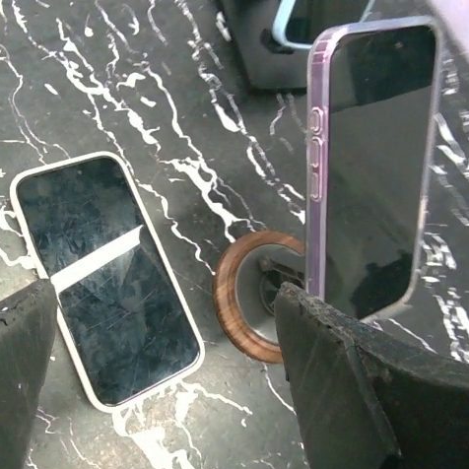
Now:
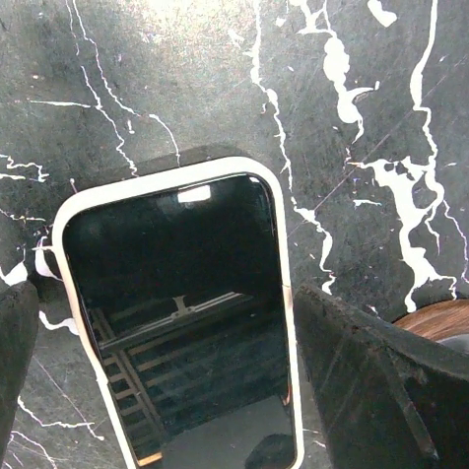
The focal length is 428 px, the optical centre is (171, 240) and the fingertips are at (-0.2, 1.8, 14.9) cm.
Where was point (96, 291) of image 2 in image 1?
[38, 220]
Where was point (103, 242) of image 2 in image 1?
[38, 192]
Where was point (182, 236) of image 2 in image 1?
[80, 187]
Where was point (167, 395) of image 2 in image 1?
[92, 294]
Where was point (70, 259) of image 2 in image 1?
[21, 202]
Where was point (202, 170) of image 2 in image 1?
[83, 157]
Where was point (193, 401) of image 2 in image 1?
[111, 298]
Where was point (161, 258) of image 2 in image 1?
[71, 199]
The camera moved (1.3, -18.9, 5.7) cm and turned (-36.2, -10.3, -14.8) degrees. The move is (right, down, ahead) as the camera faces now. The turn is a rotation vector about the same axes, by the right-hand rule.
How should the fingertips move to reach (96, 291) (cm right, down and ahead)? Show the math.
Same point in image 1: (38, 220)
Lens distortion: small
Without the rotation = (38, 220) rotated by (36.2, 10.3, 14.8) degrees = (147, -130)
Parallax in y = -130 − 291 = -421 px
Pixels from centre = -130 − 240 = -370 px
Depth = (focal length × move down − pixels from centre × move ahead) / parallax = (428 × (-18.9) − (-370) × 5.7) / (-421) = (-8089.2 − (-2109)) / (-421) = -5980.2 / (-421) = 14.2 cm
Right of the camera = (x − centre x) × depth / focal length = (96 − 171) × 14.2 / 428 = -2.5 cm
Down from the camera = (y − centre y) × depth / focal length = (291 − 240) × 14.2 / 428 = 1.7 cm
From the fingertips = (right, down, depth) − fingertips = (-2.5, 1.7, 14.2) − (-0.2, 1.8, 14.9) = (-2.3, -0.1, -0.7) cm
Between the fingers? maybe
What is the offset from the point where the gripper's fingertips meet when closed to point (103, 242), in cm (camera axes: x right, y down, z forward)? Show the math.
Same point in image 1: (38, 192)
Lens distortion: small
Without the rotation = (38, 192) rotated by (36.2, 10.3, 14.8) degrees = (153, -179)
Parallax in y = -179 − 242 = -421 px
Pixels from centre = -179 − 240 = -419 px
Depth = (focal length × move down − pixels from centre × move ahead) / parallax = (428 × (-18.9) − (-419) × 5.7) / (-421) = (-8089.2 − (-2388.3)) / (-421) = -5700.9 / (-421) = 13.5 cm
Right of the camera = (x − centre x) × depth / focal length = (103 − 171) × 13.5 / 428 = -2.1 cm
Down from the camera = (y − centre y) × depth / focal length = (242 − 240) × 13.5 / 428 = 0.1 cm
From the fingertips = (right, down, depth) − fingertips = (-2.1, 0.1, 13.5) − (-0.2, 1.8, 14.9) = (-1.9, -1.7, -1.4) cm
Between the fingers? no
